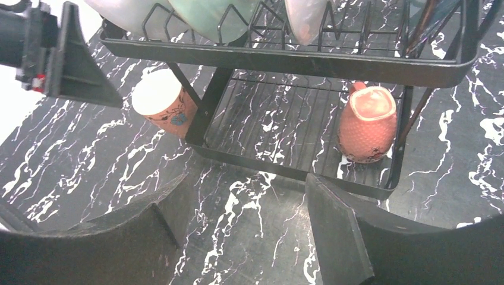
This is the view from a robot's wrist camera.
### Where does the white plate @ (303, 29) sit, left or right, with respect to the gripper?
right

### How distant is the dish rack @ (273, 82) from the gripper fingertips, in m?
0.340

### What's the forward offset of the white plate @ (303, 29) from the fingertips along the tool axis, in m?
0.069

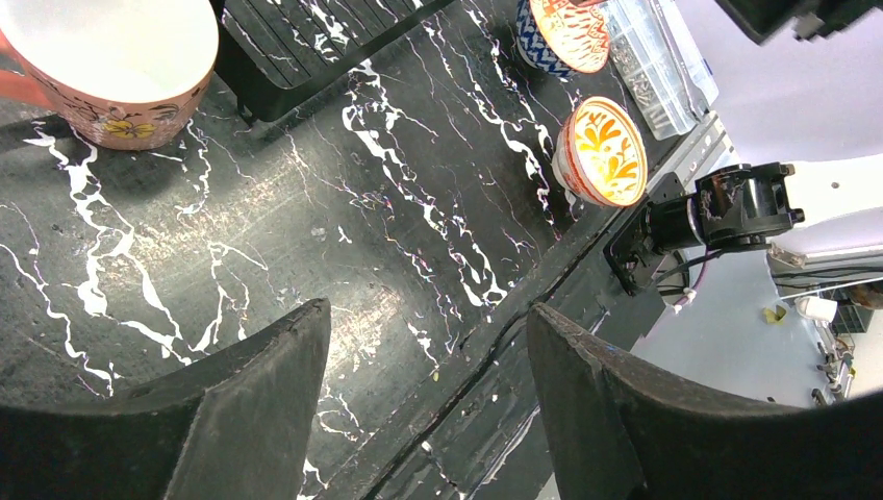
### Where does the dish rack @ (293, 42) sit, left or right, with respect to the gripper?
left

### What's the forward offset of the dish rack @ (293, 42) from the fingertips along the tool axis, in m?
0.270

